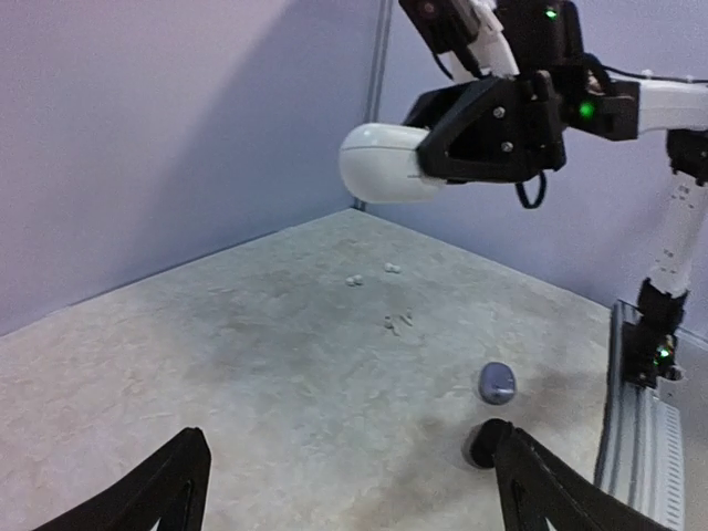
Of the point at (389, 142) and the point at (499, 19), the one with the larger depth is the point at (499, 19).
The depth of the point at (274, 500) is 28.6 centimeters.
Relative to the camera, the point at (354, 407) sits at a depth of 40.4 centimeters.
The Euclidean distance from the point at (274, 500) to the point at (386, 155) measures 30.0 centimeters.
Looking through the camera, the point at (195, 294) is about 55.9 centimeters away.
From the viewpoint of this photo, the point at (523, 402) is 42.9 centimeters away.
The point at (386, 155) is at a depth of 17.4 centimeters.
The vector from the point at (354, 407) to the point at (389, 142) has a length of 32.0 centimeters.
